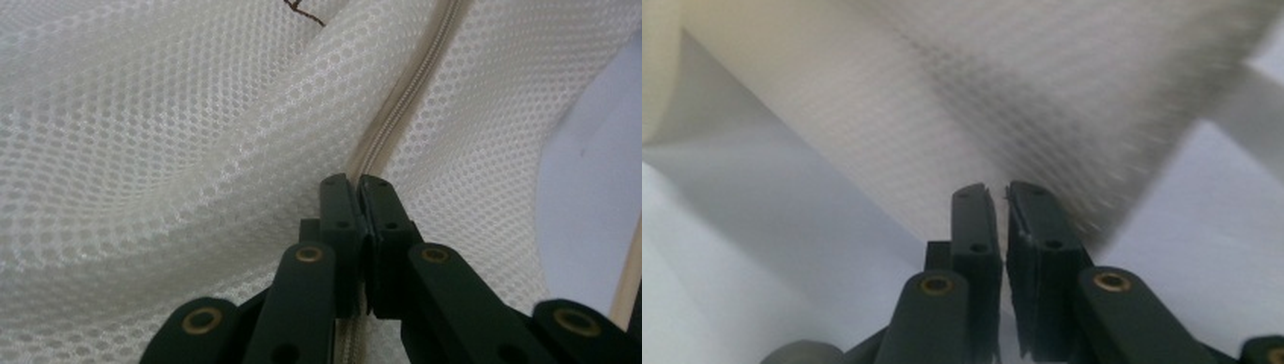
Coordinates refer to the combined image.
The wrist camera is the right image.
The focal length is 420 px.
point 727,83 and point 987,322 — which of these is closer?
point 987,322

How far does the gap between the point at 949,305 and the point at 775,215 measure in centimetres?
12.7

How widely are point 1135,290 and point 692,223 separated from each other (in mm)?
174

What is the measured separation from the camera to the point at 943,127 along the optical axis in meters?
0.136

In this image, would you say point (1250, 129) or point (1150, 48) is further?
point (1250, 129)

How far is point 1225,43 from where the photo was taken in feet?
0.302

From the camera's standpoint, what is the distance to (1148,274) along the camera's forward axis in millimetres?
131

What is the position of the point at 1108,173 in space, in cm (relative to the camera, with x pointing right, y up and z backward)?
(3.7, 0.2, -10.5)

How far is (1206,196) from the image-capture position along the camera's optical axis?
0.144 m

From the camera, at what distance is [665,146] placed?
0.200 metres

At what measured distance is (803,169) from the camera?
178mm

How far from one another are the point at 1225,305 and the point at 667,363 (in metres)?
0.178

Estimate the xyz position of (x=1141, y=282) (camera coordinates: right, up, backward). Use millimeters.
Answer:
(29, -16, -67)

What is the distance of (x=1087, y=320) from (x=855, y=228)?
11.2cm

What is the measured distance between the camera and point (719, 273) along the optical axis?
15.4cm

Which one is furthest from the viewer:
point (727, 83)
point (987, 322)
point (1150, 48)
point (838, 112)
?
point (727, 83)

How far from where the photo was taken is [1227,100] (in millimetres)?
169

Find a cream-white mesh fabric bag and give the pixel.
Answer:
[1016,80]
